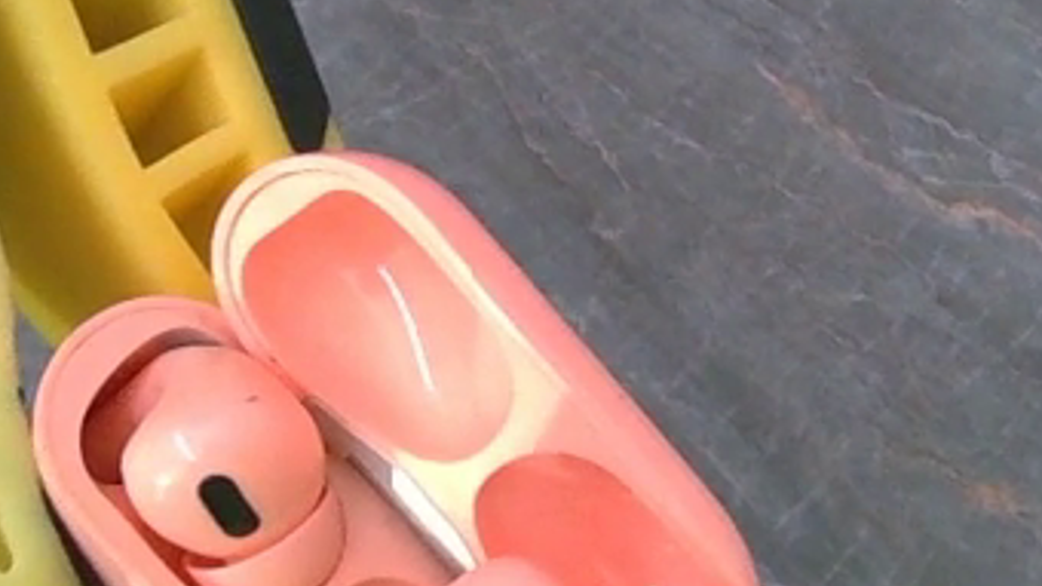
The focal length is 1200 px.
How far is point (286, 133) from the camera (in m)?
0.120
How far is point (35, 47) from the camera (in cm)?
10.5
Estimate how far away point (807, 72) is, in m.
0.482
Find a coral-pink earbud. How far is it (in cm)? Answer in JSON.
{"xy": [222, 446], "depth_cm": 9.3}
